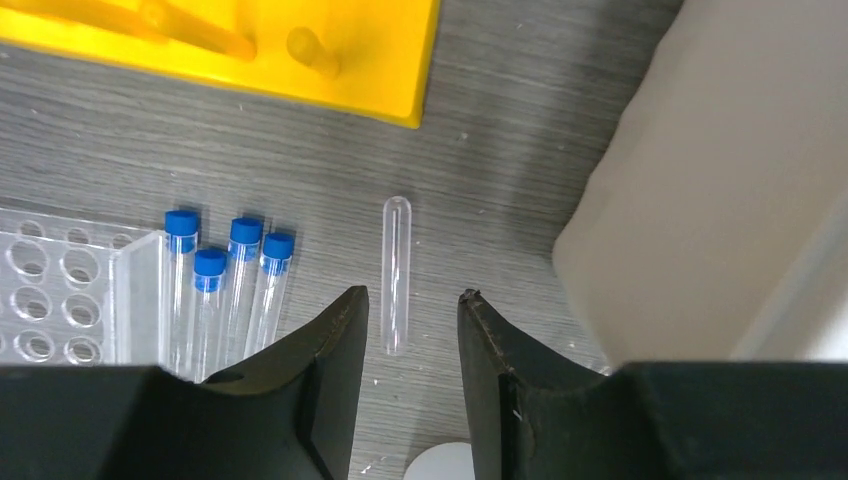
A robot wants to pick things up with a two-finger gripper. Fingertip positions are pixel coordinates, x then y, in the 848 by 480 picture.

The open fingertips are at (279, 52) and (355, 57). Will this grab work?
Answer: Yes

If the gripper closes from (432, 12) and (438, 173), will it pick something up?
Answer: No

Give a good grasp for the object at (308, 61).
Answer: [[304, 99], [337, 10]]

